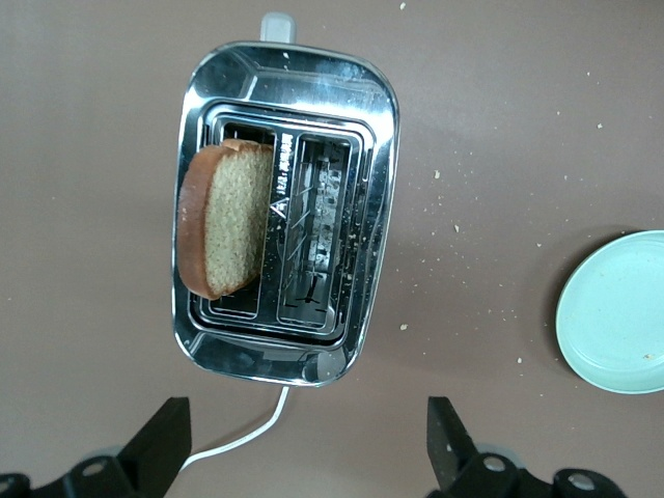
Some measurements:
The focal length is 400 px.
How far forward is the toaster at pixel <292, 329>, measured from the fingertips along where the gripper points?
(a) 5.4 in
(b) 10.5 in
(a) 5.4 in
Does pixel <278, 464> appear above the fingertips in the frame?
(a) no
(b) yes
(a) no
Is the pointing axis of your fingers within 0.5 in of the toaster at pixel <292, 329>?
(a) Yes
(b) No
(b) No
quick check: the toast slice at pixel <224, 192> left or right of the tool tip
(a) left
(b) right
(a) left
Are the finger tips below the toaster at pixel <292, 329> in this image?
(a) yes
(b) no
(a) yes
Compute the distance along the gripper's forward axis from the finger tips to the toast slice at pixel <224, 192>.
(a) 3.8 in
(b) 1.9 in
(a) 3.8 in
